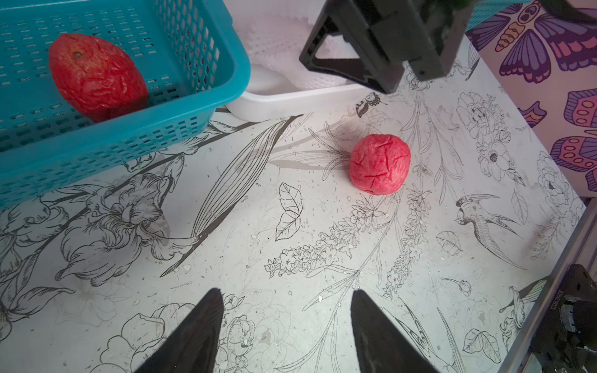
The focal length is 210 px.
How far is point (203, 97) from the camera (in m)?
0.15
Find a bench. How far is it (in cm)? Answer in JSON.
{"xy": [290, 242], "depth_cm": 24.5}
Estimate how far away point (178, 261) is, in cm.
20.9
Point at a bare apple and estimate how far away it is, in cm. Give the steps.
Pixel: (380, 163)
Edges: (378, 195), (381, 134)
Span in pixels = √((381 − 378)² + (195 − 134)²) = 61 px
Real span ≈ 6.7 cm
Distance = focal length × real span / span in pixels = 210 × 6.7 / 61 = 23.1 cm
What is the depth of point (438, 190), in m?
0.33
